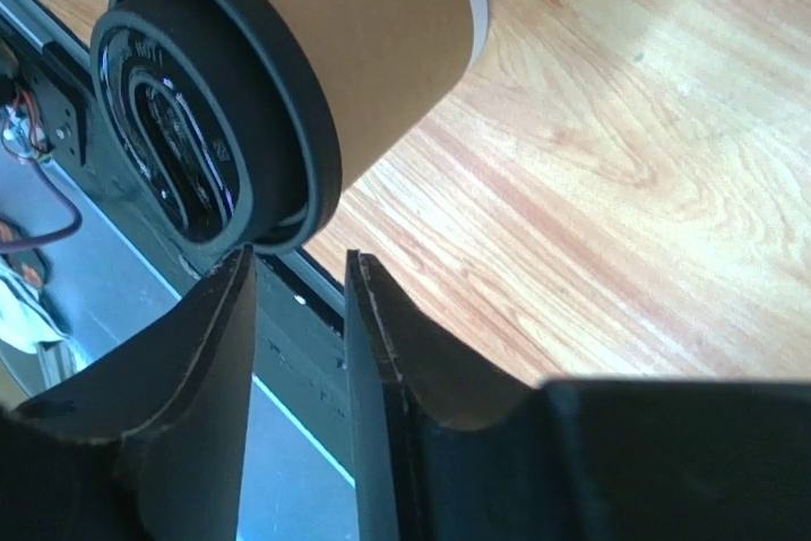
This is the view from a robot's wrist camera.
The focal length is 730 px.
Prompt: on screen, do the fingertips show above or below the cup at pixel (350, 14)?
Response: below

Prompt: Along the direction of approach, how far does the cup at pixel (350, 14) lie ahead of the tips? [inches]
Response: 2.6in

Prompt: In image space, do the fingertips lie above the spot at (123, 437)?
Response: yes

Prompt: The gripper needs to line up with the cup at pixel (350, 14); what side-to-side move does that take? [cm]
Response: 1.3cm right

